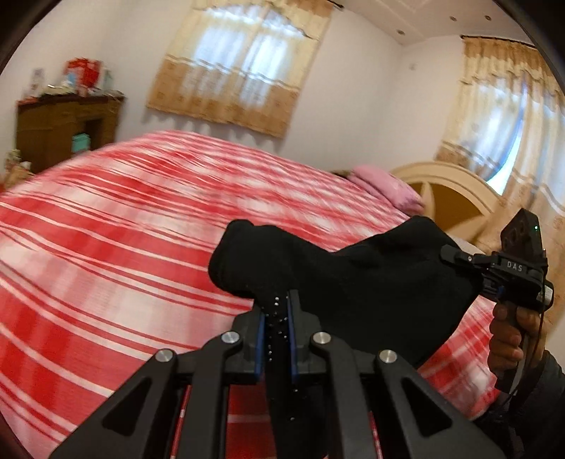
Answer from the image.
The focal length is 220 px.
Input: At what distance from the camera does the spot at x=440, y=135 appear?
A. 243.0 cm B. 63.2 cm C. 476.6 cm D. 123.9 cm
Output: D.
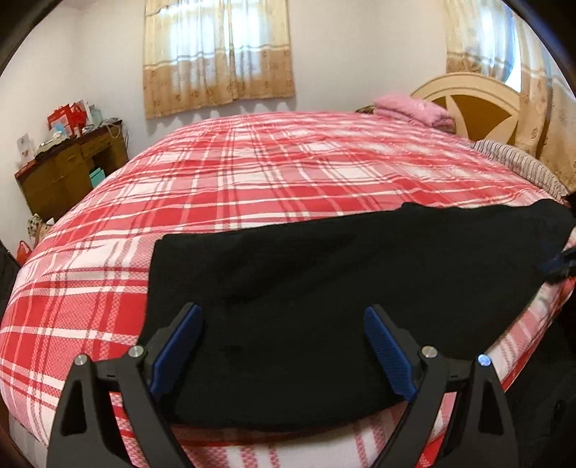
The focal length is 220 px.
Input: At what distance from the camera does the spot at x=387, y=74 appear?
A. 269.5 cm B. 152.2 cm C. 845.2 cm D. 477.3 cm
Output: B.
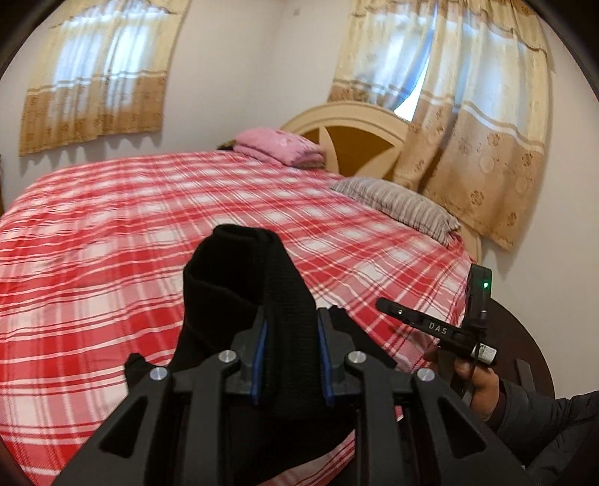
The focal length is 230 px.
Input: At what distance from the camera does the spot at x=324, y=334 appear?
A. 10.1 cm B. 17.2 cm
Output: A.
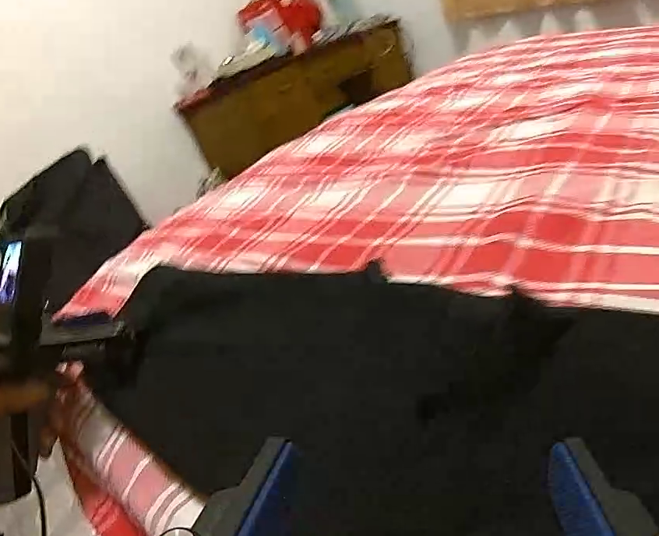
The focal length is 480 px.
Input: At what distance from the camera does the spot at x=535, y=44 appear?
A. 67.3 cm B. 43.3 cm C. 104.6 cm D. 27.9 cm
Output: C.
